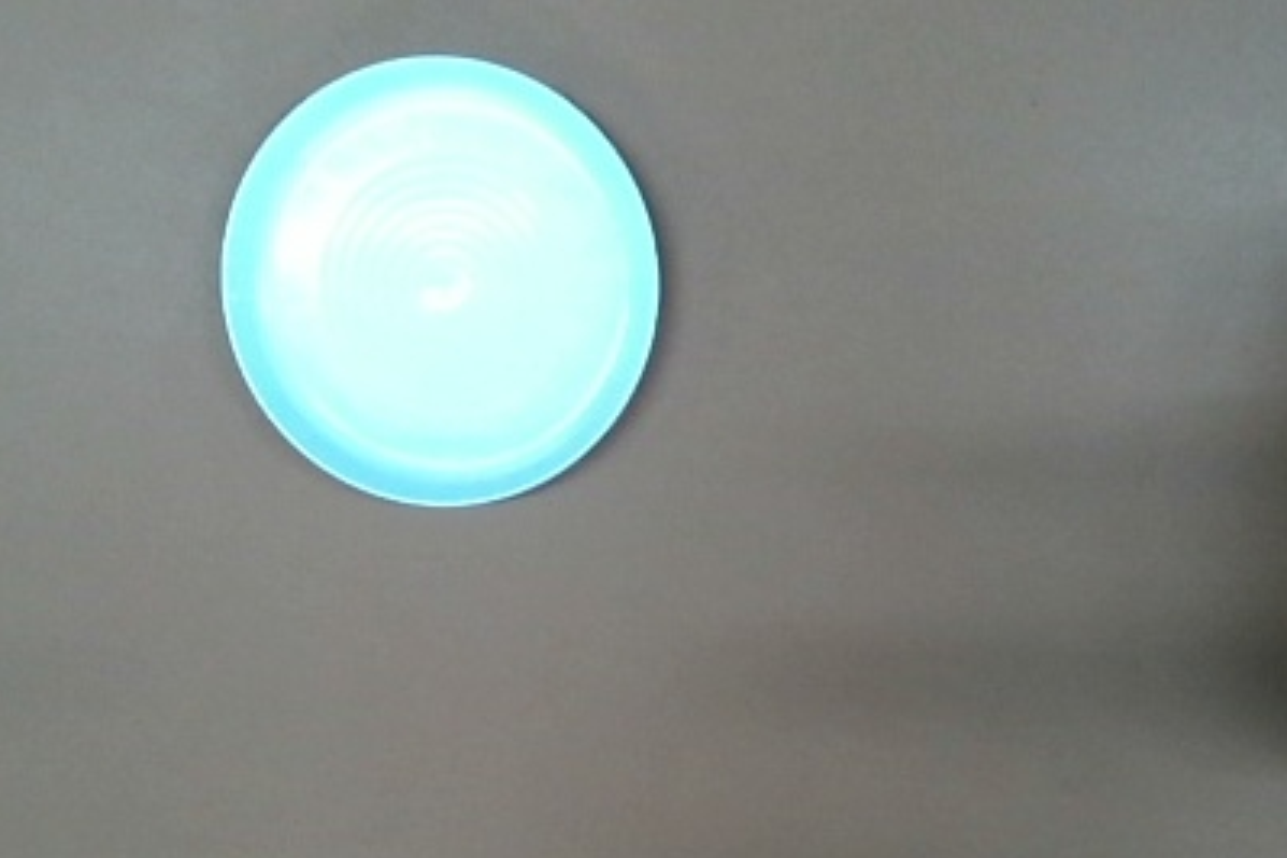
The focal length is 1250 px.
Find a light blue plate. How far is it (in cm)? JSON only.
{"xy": [440, 256], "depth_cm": 53.9}
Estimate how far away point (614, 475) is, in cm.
56.1
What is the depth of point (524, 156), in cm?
52.6
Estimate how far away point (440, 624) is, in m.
0.58
